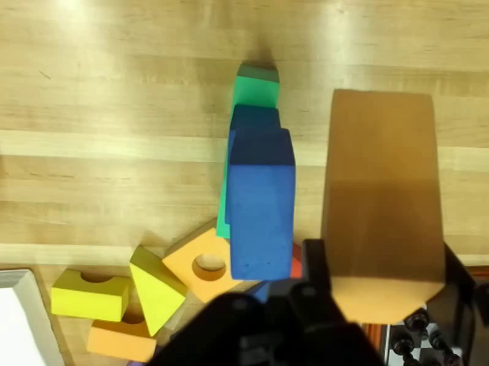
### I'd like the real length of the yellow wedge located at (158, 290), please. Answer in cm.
8.0 centimeters

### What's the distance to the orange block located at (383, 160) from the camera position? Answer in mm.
164 millimeters

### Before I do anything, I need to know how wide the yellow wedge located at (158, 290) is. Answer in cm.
4.8 centimeters

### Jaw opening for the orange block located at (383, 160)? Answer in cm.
4.1 centimeters

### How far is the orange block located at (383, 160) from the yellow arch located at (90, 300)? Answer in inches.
16.9 inches

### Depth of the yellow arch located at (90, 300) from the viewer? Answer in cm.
49.2 centimeters

